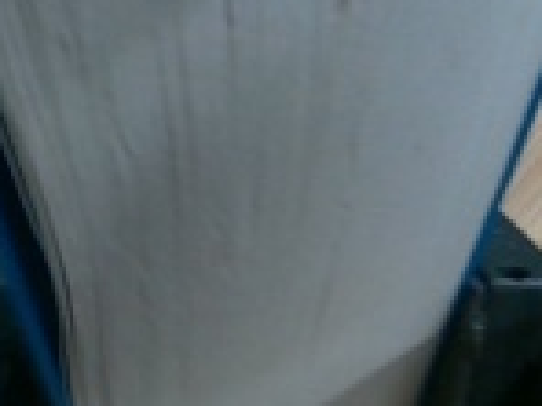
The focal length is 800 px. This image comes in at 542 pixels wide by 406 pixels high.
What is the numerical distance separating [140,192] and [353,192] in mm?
17

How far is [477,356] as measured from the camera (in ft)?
0.273

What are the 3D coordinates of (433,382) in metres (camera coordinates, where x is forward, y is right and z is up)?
(0.089, 0.018, -0.020)

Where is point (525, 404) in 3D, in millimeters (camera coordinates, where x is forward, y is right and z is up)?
(86, 27, -21)

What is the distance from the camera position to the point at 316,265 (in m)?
0.069

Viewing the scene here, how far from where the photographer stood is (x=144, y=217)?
0.199 ft

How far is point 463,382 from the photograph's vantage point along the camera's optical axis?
85 millimetres

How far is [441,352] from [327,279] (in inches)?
0.91

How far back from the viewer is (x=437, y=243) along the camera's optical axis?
0.242ft

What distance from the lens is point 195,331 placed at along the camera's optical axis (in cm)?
7.1

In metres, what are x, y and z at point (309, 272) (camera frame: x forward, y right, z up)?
(0.070, 0.003, -0.006)

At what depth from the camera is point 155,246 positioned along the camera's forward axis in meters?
0.063

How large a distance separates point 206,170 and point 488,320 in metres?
0.038

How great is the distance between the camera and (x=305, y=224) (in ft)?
0.215

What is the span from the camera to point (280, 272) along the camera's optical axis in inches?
2.70
